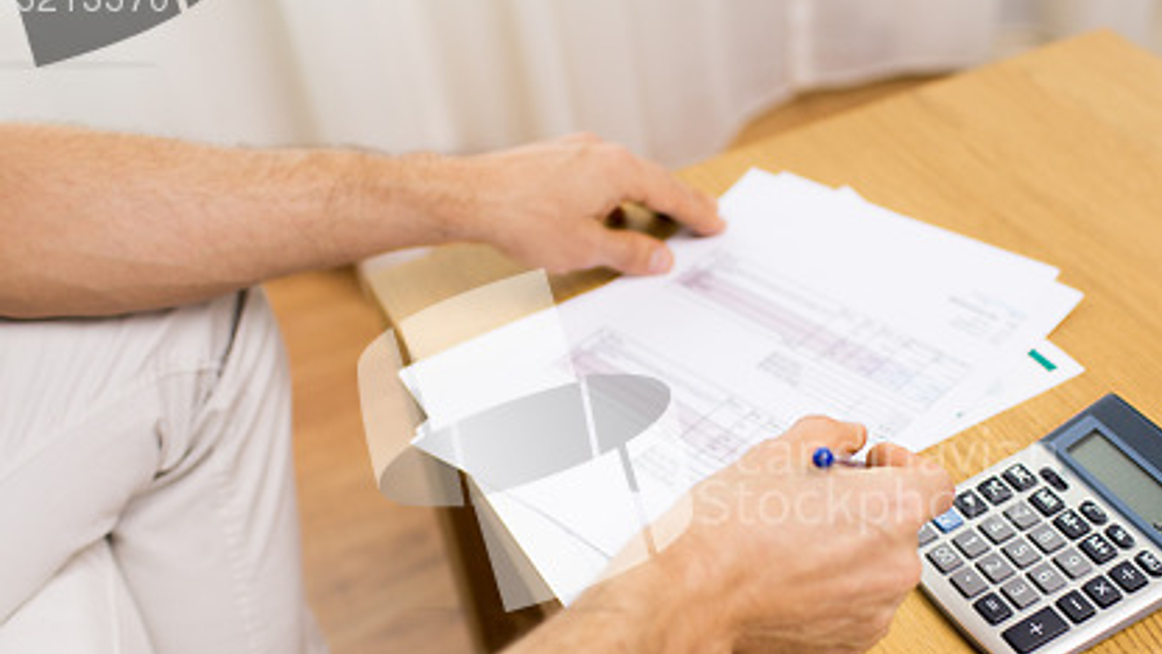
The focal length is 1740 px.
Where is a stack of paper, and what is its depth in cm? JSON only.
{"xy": [763, 356], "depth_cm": 79.0}
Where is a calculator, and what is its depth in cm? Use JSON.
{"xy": [1079, 538], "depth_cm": 69.3}
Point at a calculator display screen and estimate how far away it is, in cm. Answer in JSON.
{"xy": [1138, 490], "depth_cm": 70.5}
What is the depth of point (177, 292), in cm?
83.7
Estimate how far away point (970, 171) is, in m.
0.887
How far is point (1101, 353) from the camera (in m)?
0.783
